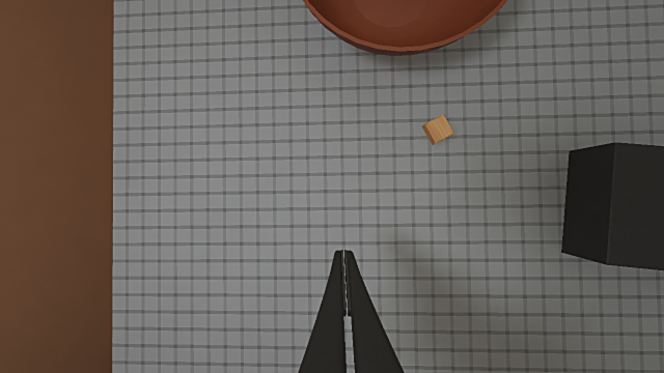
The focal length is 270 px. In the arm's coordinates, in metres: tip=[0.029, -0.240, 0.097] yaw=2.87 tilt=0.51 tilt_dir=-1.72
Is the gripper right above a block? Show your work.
Block: at (438, 129)
Going straight down, the gripper lands at: (344, 231)
Offset right in the image ~ 0.079 m
Offset up in the image ~ 0.092 m
Image right, in the arm's axes = (cos(yaw), sin(yaw)) = (cos(2.87), sin(2.87)) = (-0.963, 0.268)
Image up, in the arm's axes = (-sin(yaw), cos(yaw)) = (-0.268, -0.963)
Move = offset right * image right + offset up * image up = 0.079 * (-0.963, 0.268) + 0.092 * (-0.268, -0.963) = (-0.101, -0.067) m
Target = tip + move = (0.029, -0.240) + (-0.101, -0.067) = (-0.072, -0.307) m
Length of the move = sqrt((-0.101)**2 + (-0.067)**2) = 0.121 m
Lined up (within 0.02 m)? 0.121 >= 0.02, so no
